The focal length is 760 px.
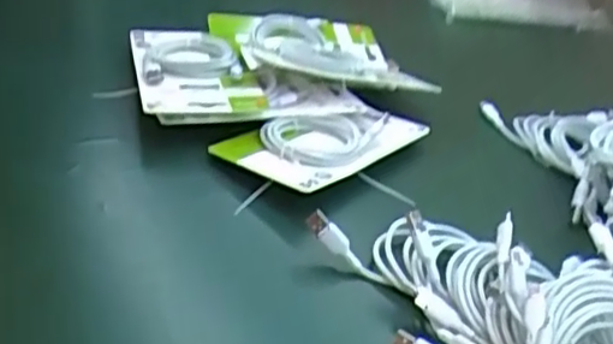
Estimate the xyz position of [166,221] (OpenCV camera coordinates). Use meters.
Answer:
(-0.100, 0.036, 0.544)

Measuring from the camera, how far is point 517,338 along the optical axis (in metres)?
0.430

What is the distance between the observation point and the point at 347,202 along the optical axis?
21.48 inches

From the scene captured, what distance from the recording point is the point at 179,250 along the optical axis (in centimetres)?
56.6

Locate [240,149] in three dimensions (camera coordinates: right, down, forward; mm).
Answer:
(-48, -16, 562)

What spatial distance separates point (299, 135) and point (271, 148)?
35mm

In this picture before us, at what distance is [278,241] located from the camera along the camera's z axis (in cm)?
55.5

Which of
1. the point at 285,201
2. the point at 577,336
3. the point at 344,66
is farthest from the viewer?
the point at 344,66

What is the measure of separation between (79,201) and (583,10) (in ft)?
1.927

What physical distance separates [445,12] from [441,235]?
34.4cm

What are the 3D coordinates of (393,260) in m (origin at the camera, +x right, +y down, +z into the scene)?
(0.057, 0.058, 0.502)

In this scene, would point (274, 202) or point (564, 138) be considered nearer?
point (274, 202)

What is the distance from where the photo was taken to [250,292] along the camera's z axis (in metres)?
0.602

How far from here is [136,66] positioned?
0.600m

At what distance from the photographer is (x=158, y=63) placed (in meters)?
0.598

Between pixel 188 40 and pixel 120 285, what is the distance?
0.212 metres

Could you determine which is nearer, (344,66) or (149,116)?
(149,116)

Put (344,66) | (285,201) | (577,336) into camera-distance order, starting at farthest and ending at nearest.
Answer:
(344,66) > (285,201) > (577,336)

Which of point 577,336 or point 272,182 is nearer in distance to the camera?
point 577,336

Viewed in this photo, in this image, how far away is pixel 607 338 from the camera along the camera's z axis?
0.410 metres

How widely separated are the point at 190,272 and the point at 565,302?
0.945 feet

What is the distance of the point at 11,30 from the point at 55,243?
14.10 inches

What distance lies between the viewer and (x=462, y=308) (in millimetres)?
457
